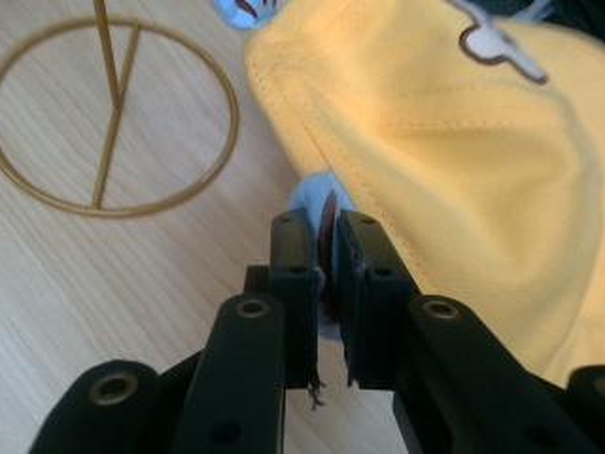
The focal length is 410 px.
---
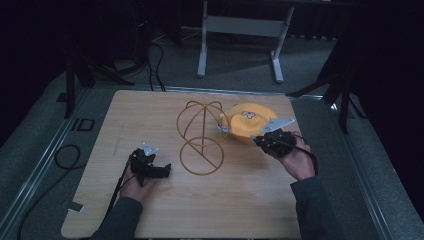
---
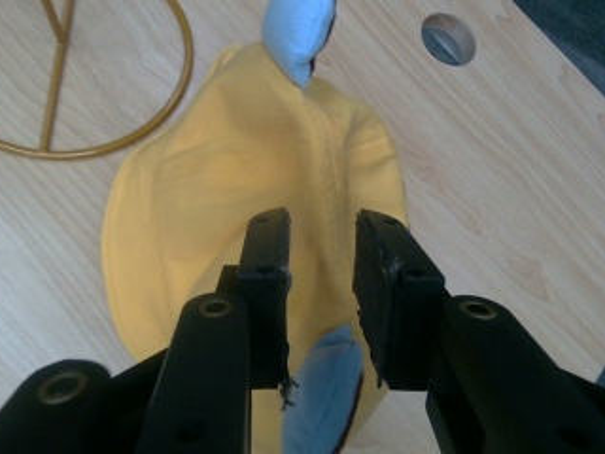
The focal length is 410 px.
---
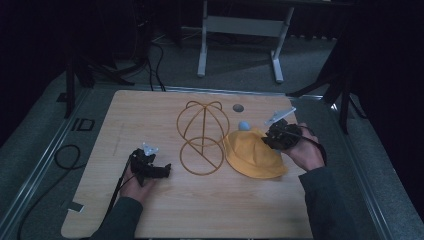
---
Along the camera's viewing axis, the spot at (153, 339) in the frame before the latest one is 21.7 centimetres out.
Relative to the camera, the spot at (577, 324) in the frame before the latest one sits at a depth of 30.5 centimetres.
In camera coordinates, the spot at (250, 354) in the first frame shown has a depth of 6.1 centimetres.
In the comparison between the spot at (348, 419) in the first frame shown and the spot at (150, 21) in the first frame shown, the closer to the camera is the spot at (348, 419) in the first frame shown.
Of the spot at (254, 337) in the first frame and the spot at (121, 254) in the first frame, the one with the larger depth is the spot at (121, 254) in the first frame.
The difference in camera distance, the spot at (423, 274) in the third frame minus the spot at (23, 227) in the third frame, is -14.5 centimetres.
